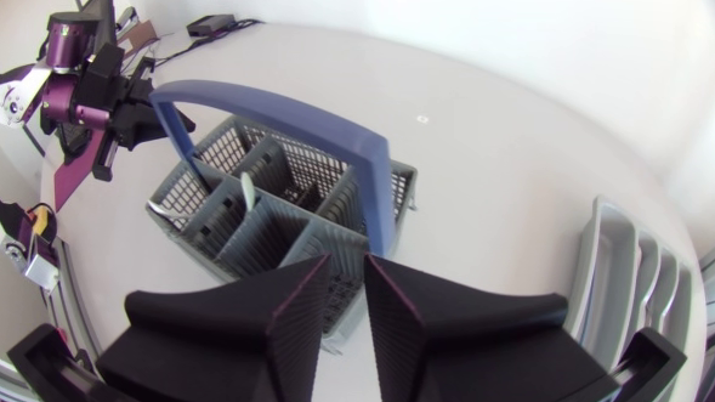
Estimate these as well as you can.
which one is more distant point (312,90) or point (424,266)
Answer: point (312,90)
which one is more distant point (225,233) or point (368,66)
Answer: point (368,66)
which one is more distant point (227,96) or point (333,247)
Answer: point (333,247)
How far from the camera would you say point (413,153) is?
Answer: ~396 mm
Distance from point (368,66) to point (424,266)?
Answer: ~453 mm
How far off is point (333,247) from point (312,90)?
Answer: ~387 mm
